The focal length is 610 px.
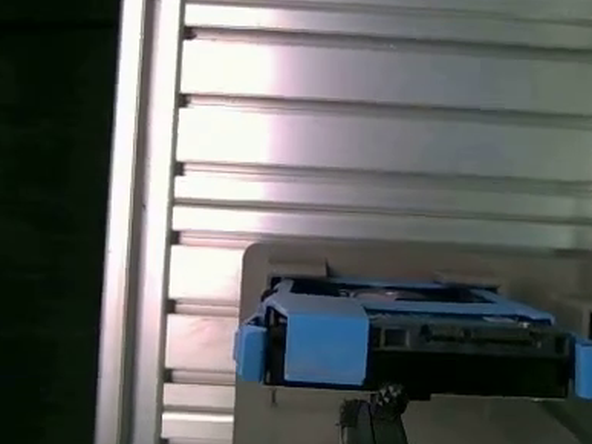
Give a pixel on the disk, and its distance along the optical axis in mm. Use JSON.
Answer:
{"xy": [409, 343], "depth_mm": 198}

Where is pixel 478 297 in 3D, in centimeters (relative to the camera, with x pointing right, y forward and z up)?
(8.6, 28.3, -3.5)

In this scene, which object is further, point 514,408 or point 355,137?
point 355,137

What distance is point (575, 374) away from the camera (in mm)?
190

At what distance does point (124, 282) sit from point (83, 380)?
2.990 feet

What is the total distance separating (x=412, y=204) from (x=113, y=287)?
0.178 meters

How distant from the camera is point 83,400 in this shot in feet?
3.862

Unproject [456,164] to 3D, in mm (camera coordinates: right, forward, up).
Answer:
(94, 348, 33)

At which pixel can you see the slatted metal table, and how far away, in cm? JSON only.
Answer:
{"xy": [487, 62], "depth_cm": 34.6}

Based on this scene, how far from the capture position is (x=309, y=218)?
1.153 feet

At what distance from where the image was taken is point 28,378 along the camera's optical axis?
3.871 ft

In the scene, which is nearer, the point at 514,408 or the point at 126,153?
the point at 514,408

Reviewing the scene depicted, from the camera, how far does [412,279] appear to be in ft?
1.119

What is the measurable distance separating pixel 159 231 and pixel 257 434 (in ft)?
0.415

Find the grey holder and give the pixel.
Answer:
[563, 426]

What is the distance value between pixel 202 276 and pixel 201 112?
0.095 metres

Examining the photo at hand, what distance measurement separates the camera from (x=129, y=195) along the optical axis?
0.356 metres

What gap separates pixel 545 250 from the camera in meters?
0.348

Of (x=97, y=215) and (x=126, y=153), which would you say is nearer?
(x=126, y=153)

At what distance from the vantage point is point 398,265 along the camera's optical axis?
344 millimetres
